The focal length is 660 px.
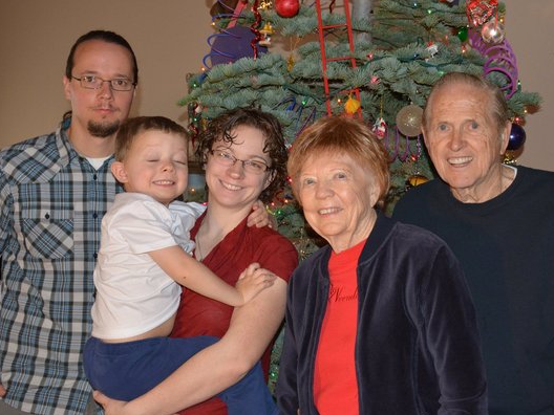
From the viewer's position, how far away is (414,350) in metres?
1.59

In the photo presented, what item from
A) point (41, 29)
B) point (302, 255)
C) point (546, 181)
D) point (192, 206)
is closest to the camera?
point (546, 181)

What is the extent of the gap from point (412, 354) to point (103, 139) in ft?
4.75

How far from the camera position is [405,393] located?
1575mm

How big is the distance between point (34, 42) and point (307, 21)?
4709mm

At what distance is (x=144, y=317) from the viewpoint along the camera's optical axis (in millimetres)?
1909

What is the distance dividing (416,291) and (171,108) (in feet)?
13.0

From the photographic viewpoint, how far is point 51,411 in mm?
2281

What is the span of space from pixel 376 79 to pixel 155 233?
91 cm

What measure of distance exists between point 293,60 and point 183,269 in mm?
943

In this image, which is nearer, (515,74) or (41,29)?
(515,74)

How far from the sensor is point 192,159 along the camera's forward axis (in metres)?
4.59

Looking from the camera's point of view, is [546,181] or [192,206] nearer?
[546,181]

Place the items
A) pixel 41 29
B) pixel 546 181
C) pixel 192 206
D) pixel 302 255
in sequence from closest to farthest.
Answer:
1. pixel 546 181
2. pixel 192 206
3. pixel 302 255
4. pixel 41 29

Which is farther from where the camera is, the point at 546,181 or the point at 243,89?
the point at 243,89

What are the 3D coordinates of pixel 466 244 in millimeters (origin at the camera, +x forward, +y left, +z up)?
(1843, -527, -104)

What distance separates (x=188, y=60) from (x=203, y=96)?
287 cm

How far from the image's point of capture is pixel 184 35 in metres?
5.19

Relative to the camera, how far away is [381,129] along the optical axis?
92.2 inches

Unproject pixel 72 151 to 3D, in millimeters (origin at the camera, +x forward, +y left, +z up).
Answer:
(2461, 757, 208)

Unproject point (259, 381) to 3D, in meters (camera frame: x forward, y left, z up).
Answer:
(1.89, 0.05, -0.50)

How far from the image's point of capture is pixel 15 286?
2402 millimetres

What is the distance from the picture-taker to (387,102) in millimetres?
2670
